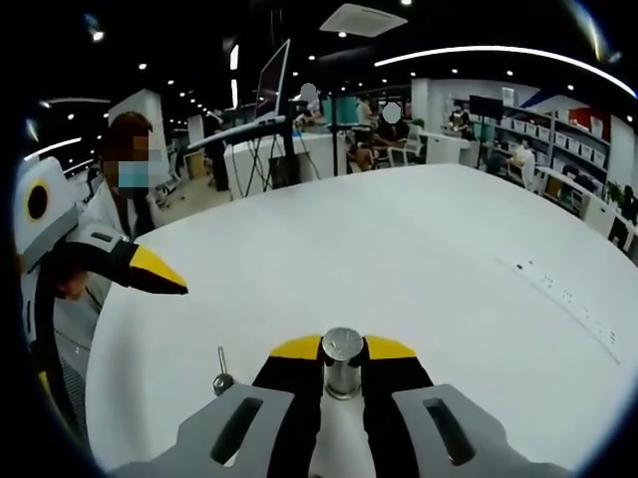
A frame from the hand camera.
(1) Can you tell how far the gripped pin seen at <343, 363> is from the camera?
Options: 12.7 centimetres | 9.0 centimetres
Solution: 9.0 centimetres
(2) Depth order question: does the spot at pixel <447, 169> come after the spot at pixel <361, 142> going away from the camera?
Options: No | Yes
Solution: No
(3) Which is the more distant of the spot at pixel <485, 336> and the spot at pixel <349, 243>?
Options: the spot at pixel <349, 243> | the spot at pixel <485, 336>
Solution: the spot at pixel <349, 243>
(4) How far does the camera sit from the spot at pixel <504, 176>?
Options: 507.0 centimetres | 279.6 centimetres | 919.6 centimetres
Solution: 279.6 centimetres
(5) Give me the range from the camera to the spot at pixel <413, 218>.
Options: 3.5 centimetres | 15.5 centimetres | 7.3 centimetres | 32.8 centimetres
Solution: 32.8 centimetres
